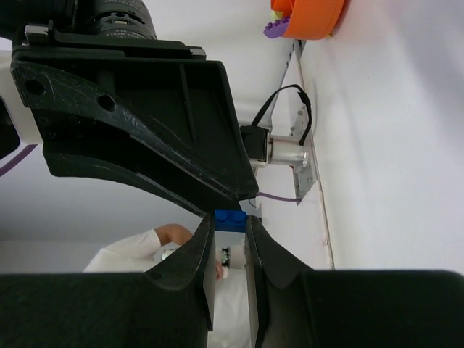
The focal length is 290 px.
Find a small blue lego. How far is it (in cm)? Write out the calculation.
Location: (229, 220)
Opposite edges: (229, 231), (231, 210)
Apparent size = √((231 - 229)² + (231 - 210)²) = 21 px
Actual size ≈ 1.0 cm
Depth = focal length · actual size / apparent size = 290 · 1.0 / 21 = 13.8 cm
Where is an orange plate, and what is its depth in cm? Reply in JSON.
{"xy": [315, 17], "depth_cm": 47.8}
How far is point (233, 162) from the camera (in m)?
0.14
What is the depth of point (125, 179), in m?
0.17
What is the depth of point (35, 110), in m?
0.15
